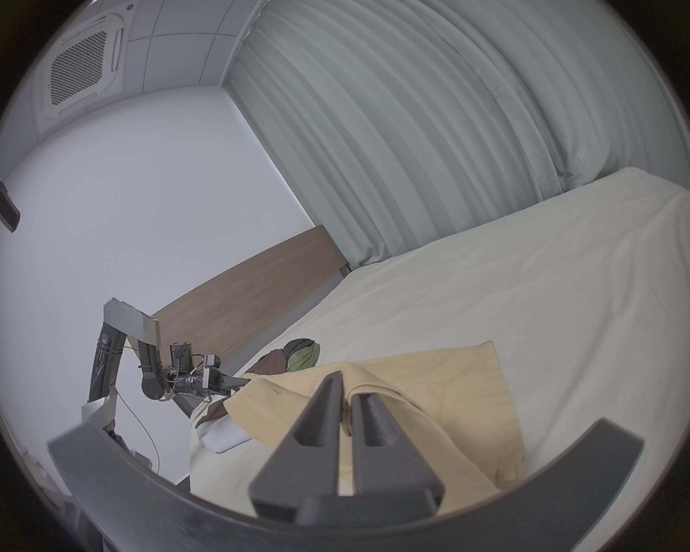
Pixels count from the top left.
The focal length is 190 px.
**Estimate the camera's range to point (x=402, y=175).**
It's roughly 99.2 cm from the lens.

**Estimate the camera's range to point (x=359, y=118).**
It's roughly 91.8 cm from the lens.

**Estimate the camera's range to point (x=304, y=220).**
It's roughly 150.5 cm from the lens.

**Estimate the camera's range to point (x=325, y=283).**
It's roughly 140.1 cm from the lens.

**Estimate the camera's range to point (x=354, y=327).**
It's roughly 63.7 cm from the lens.

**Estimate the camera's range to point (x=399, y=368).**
It's roughly 34.0 cm from the lens.

